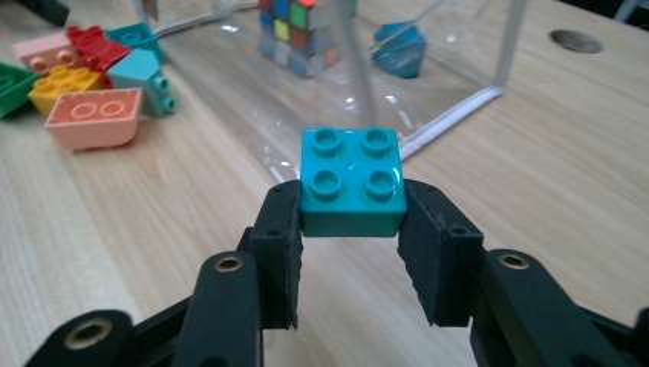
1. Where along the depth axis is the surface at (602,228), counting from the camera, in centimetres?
18.9 cm or so.
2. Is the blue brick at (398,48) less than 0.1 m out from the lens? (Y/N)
N
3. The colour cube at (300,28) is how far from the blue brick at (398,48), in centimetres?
They're about 8.6 cm apart.
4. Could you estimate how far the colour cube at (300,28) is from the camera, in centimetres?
About 23.9 cm from the camera.
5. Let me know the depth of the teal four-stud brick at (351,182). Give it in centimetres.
Approximately 8.9 cm.
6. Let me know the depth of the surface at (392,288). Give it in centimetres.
I'd estimate 16.1 cm.
